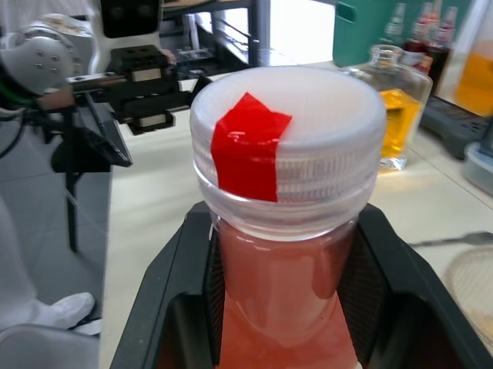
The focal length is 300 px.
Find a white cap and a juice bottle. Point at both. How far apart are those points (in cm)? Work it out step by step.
White cap: pixel (327, 203), depth ≈ 5.8 cm
Juice bottle: pixel (288, 141), depth ≈ 5.3 cm
Difference across the image ≈ 1.4 cm
Depth difference = 5.8 - 5.3 = 0.5 cm
Straight-line distance = √(difference across the image² + depth difference²) = √(1.4² + 0.5²) = 1.5 cm
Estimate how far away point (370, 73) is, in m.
0.33
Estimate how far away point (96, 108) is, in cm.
19.4
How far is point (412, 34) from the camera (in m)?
0.49
